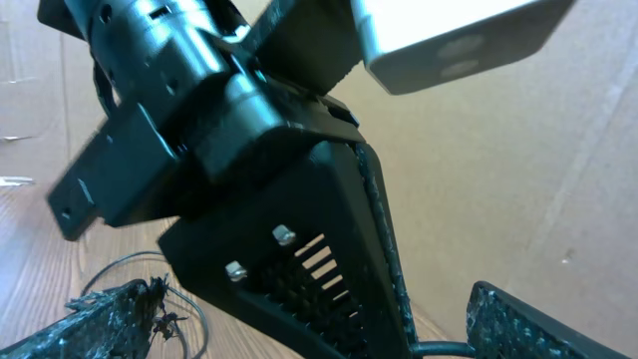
the surface at (473, 101) camera distance: 52.5 centimetres.
nearer the camera, the surface at (521, 181) or the surface at (122, 118): The surface at (122, 118).
the surface at (28, 68)/the surface at (256, 96) closer to camera: The surface at (256, 96).
the surface at (355, 300)-the surface at (583, 222) closer to camera: The surface at (355, 300).
Distance (the surface at (28, 68), the surface at (473, 101)): 89.6 centimetres.
